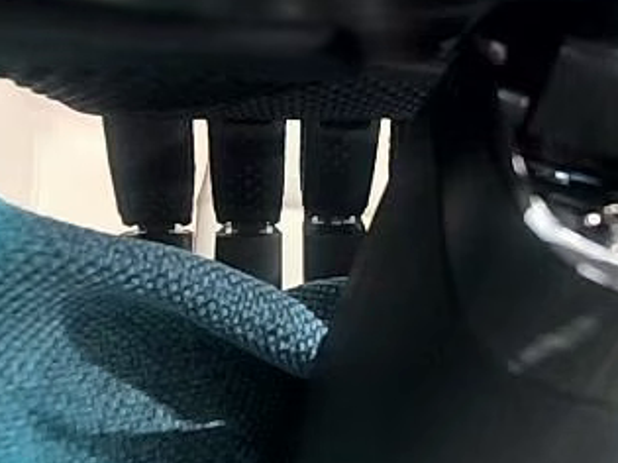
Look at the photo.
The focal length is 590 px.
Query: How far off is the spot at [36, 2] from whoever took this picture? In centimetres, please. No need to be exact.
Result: The spot at [36, 2] sits about 6 centimetres away.
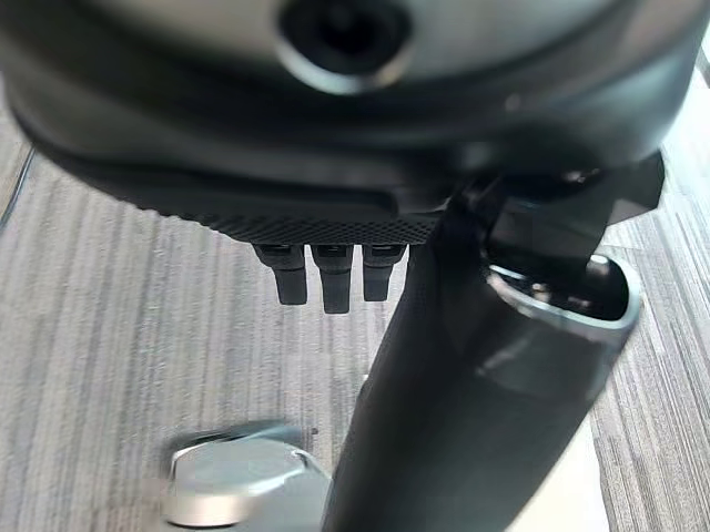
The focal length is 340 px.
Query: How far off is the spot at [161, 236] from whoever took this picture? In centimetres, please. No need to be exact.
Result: The spot at [161, 236] sits about 55 centimetres away.
